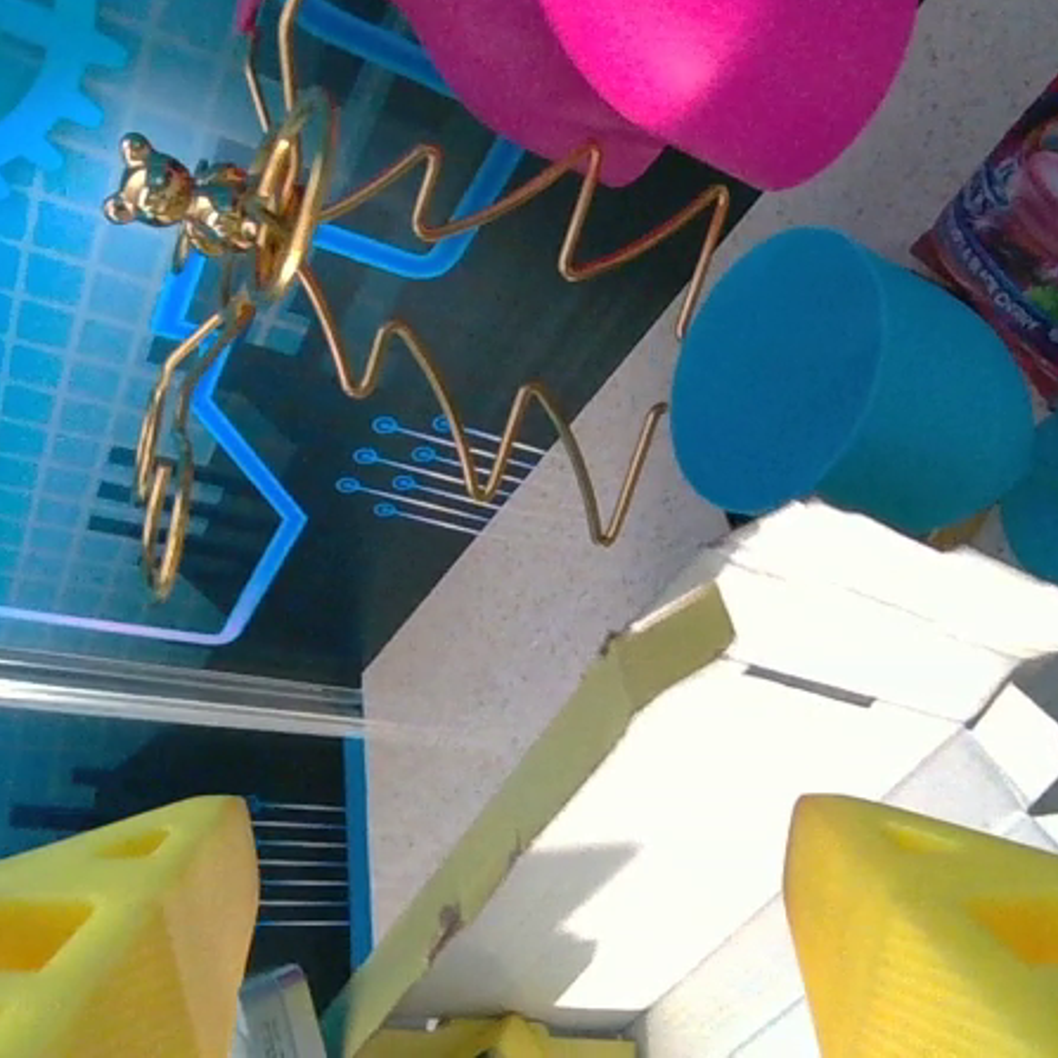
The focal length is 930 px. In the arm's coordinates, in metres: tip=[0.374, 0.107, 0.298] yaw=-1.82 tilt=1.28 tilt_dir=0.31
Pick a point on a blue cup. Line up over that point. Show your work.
Blue cup: pixel (841, 382)
Going straight down, the gripper lands: right of the image
Error right in the image ≈ -0.043 m
Error up in the image ≈ 0.124 m
Image right, in the arm's axes = (cos(yaw), sin(yaw)) = (cos(-1.82), sin(-1.82)) = (-0.247, -0.969)
Image up, in the arm's axes = (-sin(yaw), cos(yaw)) = (0.969, -0.247)
Move = error right · image right + error up · image up = -0.043 · (-0.247, -0.969) + 0.124 · (0.969, -0.247) = (0.131, 0.011) m
Goal = tip + move = (0.374, 0.107) + (0.131, 0.011) = (0.505, 0.118) m
Distance to move = √(0.131² + 0.011²) = 0.131 m
Lined up already (within 0.02 m)? 0.131 ≥ 0.02, so no
